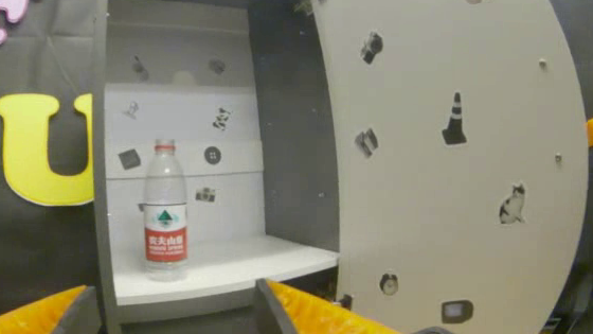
what depth is the tall dark-grey cabinet at pixel x=128, y=157 at
(in millimeters) Roughly is fine. Digits only. 644
distance camera the white shelf at pixel x=223, y=267
(in millimeters) Roughly is fine. Digits only. 564
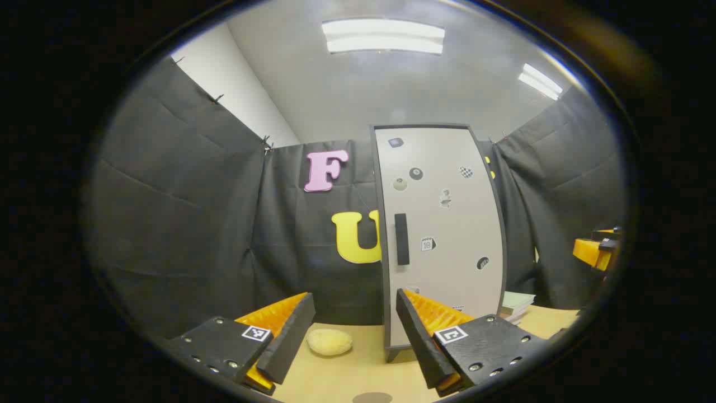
what depth is the dark vertical handle at pixel x=402, y=238 at
(in millimeters) Roughly is fine. Digits only. 461
distance camera the tall pale cabinet at pixel x=441, y=234
(in millimeters) Roughly is fine. Digits only. 459
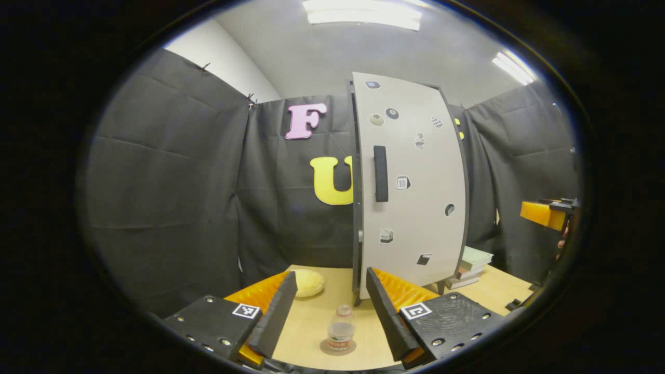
what depth is pixel x=212, y=193 at
(in millimeters) Roughly is fine. Digits only. 796
distance camera pixel x=311, y=76
(in millimeters) Roughly is fine. Digits only. 1966
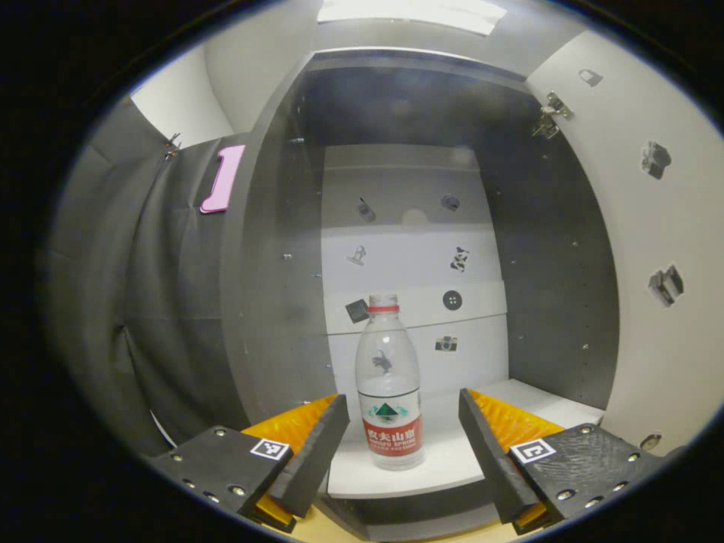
what depth is the bottle at pixel x=388, y=385 at
(in millimeters) Roughly is fine. Digits only. 201
distance camera the open cabinet at pixel x=279, y=287
(in millimeters) Roughly is fine. Digits only. 222
